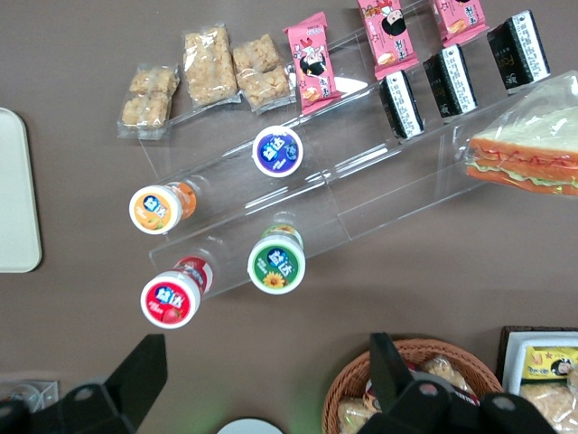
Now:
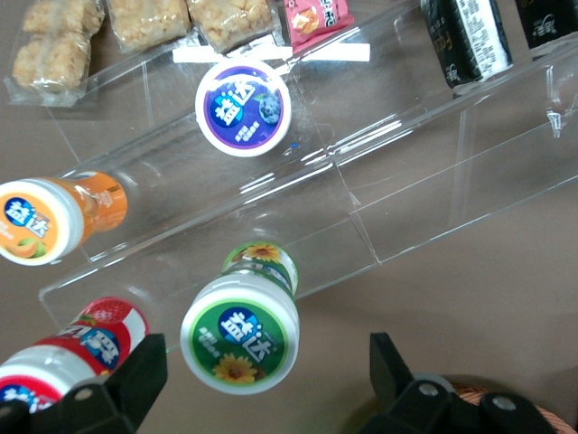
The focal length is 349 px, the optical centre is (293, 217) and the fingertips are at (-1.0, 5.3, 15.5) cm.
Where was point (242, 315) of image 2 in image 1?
[279, 252]
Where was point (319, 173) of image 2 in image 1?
[316, 187]
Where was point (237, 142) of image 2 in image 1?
[273, 169]
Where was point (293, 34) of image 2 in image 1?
[303, 101]
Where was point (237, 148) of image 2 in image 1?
[274, 172]
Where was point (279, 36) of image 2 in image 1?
[294, 101]
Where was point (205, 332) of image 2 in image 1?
[260, 260]
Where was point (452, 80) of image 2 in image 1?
[395, 135]
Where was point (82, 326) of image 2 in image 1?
[185, 266]
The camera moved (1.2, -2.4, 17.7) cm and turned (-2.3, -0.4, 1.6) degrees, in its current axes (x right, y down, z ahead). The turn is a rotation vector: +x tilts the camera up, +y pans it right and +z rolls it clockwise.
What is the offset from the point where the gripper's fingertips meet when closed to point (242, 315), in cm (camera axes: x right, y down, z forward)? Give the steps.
Match in image 1: (279, 252)
Lens distortion: small
With the camera's turn undone = (279, 252) rotated by (2.3, 0.4, -1.6) degrees = (282, 238)
Disparity in y = 238 - 315 = -77 px
Pixels from centre = 238 - 217 = 21 px
Depth = (focal length · move down - pixels from centre · move ahead) / disparity = (349 · (-2.4) - 21 · 17.7) / (-77) = (-837.6 - 371.7) / (-77) = -1209.3 / (-77) = 15.7 cm
Right of the camera = (x - centre x) · depth / focal length = (242 - 293) · 15.7 / 349 = -2.3 cm
Down from the camera = (y - centre y) · depth / focal length = (315 - 217) · 15.7 / 349 = 4.4 cm
Offset = (right, down, depth) - fingertips = (-2.3, 4.4, 15.7) - (-1.0, 5.3, 15.5) = (-1.3, -0.9, 0.2) cm
Is that point where the fingertips would close? yes
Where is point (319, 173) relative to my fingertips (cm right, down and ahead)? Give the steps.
Match in image 1: (316, 187)
Lens distortion: small
With the camera's turn undone = (316, 187) rotated by (2.3, 0.4, -1.6) degrees = (318, 172)
Disparity in x = 318 - 319 = -1 px, too small to triangulate
Depth by eye ≈ 22.8 cm
Right of the camera = (x - centre x) · depth / focal length = (319 - 293) · 22.8 / 349 = 1.7 cm
Down from the camera = (y - centre y) · depth / focal length = (173 - 217) · 22.8 / 349 = -2.9 cm
Offset = (right, down, depth) - fingertips = (1.7, -2.9, 22.8) - (-1.0, 5.3, 15.5) = (2.7, -8.2, 7.3) cm
Is that point where the fingertips would close? no
